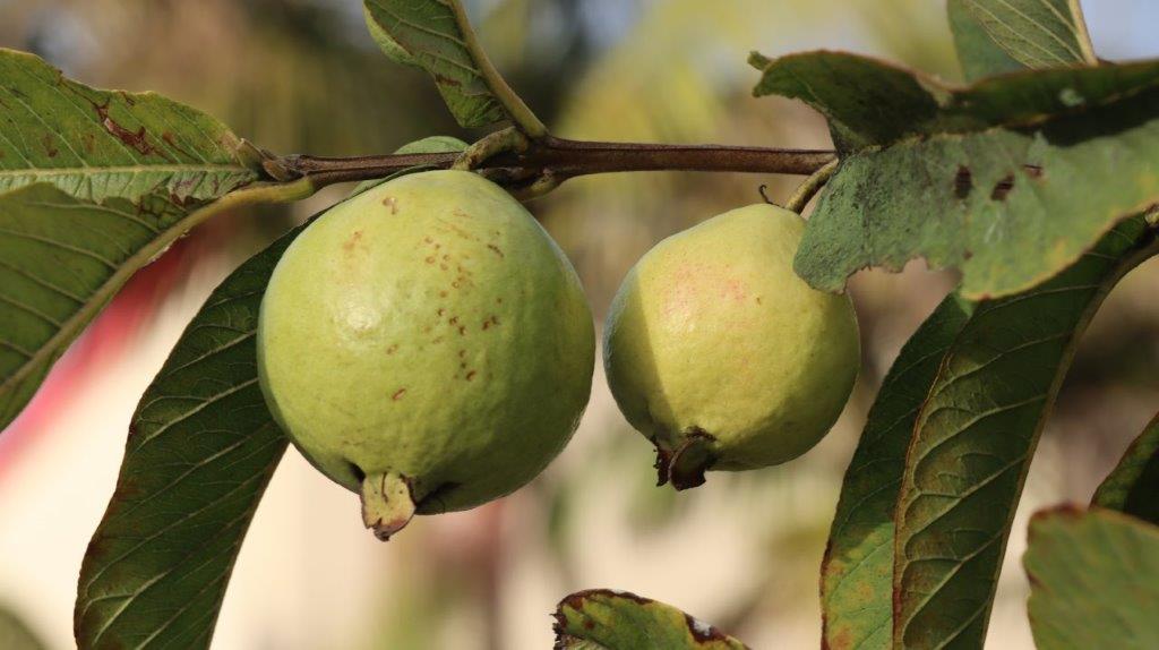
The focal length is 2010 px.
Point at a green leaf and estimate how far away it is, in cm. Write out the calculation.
Position in the image: (186, 482)
Endpoints: (130, 646), (280, 239)
Size in the image = √((280 − 130)² + (646 − 239)²) = 434 px
Actual size ≈ 8.5 cm
Depth = focal length × actual size / size in the image = 2010 × 8.5 / 434 = 39.4 cm
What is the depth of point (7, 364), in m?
0.339
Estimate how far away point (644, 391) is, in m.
0.378
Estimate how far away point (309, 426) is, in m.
0.348
